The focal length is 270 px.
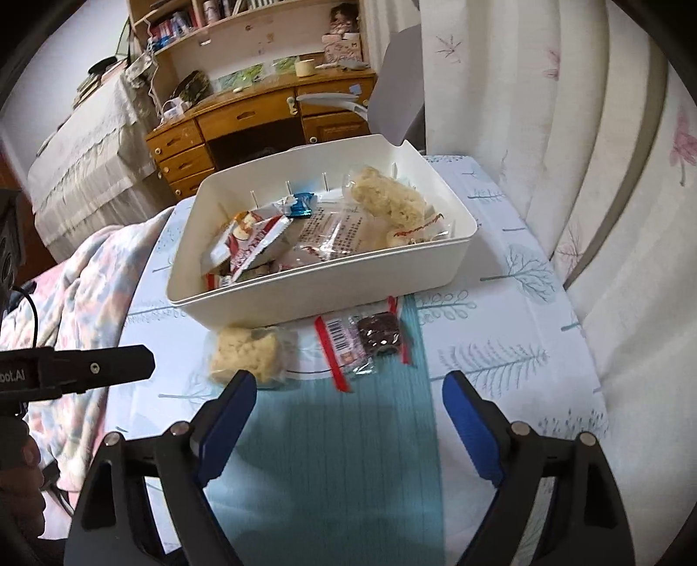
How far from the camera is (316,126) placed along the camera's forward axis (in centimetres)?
99.2

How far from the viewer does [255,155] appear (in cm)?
140.1

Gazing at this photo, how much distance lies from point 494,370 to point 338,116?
115.2cm

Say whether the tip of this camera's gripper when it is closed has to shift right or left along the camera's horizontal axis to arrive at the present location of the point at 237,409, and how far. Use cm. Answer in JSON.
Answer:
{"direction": "left", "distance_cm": 4.6}

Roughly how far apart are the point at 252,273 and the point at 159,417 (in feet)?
0.68

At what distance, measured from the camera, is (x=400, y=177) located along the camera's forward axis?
36.1cm

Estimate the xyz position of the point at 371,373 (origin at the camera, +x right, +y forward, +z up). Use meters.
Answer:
(0.020, 0.242, -0.069)

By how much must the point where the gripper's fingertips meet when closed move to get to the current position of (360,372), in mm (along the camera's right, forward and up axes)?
(9, 114, -32)

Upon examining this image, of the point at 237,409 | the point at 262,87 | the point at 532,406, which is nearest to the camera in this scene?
the point at 237,409

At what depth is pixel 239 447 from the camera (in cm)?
21.1

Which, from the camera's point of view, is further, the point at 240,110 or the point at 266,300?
the point at 240,110

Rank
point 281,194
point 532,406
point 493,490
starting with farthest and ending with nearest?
1. point 281,194
2. point 532,406
3. point 493,490

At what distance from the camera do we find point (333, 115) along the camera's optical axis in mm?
953

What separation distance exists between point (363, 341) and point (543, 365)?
19.6 centimetres

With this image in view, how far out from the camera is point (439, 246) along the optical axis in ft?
0.69

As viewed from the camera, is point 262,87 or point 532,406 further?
point 262,87

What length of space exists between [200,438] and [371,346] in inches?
7.27

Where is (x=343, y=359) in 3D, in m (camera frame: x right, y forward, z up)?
(-0.006, 0.251, -0.058)

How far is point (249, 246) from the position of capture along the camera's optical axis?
263 mm

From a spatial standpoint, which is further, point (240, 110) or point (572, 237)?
point (240, 110)

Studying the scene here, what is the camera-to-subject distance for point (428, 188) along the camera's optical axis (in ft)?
0.96

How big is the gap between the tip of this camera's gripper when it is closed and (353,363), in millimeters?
122

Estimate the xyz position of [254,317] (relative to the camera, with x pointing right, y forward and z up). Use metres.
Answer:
(-0.093, 0.246, -0.017)

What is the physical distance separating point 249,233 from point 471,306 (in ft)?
0.82

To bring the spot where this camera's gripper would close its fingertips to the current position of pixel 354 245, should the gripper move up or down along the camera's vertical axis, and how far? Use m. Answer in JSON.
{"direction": "up", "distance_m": 0.088}

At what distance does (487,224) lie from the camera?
0.33m

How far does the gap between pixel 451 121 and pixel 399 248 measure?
1.287 ft
